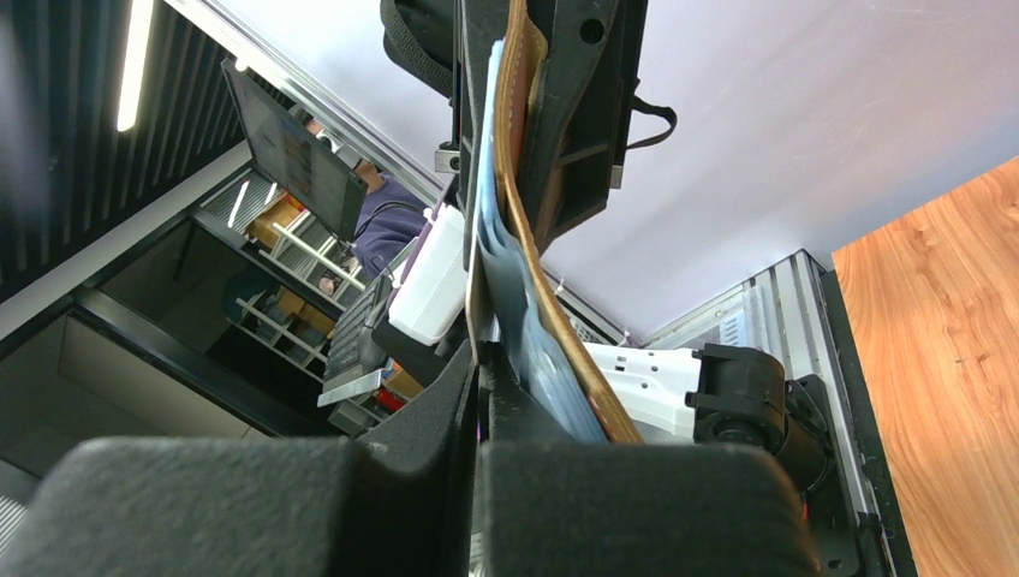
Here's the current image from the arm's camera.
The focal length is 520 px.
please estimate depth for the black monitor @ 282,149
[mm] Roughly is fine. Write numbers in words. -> six hundred eighty-one millimetres
